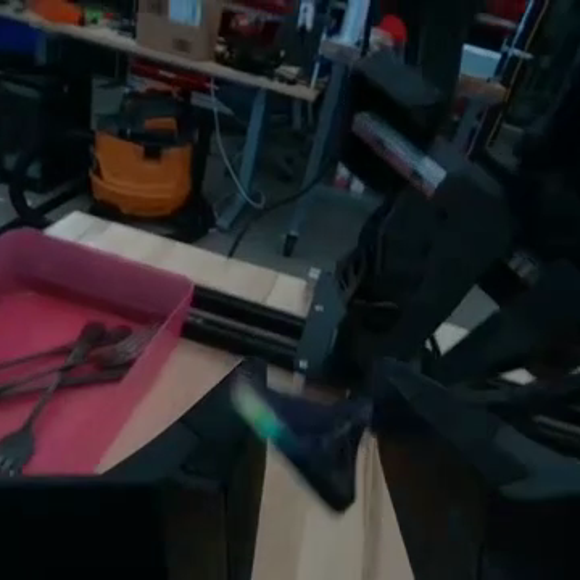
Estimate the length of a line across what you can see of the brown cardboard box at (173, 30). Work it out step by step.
Physical span: about 35.5 cm
Edge pixels: (137, 30), (218, 30)
Span in the image = 218 - 137 = 81 px
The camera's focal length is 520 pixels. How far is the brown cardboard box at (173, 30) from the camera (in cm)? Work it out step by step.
Depth = focal length * physical span / span in the image = 520 * 35.5 / 81 = 227.9 cm
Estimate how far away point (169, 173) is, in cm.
231.3
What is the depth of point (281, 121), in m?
3.19
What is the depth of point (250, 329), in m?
0.53
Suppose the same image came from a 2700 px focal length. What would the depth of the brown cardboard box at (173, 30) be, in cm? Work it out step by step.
Depth = focal length * physical span / span in the image = 2700 * 35.5 / 81 = 1183.3 cm
